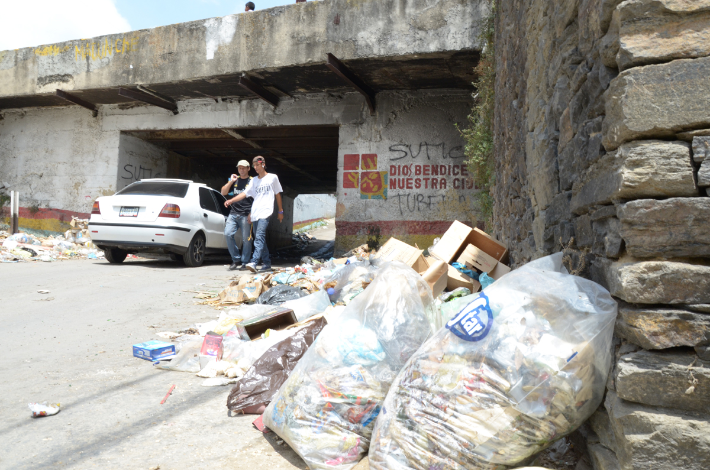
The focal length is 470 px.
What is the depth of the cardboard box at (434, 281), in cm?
367.6
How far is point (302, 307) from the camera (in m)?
3.752
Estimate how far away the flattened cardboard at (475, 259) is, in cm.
447.3
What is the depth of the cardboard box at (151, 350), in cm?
320.3
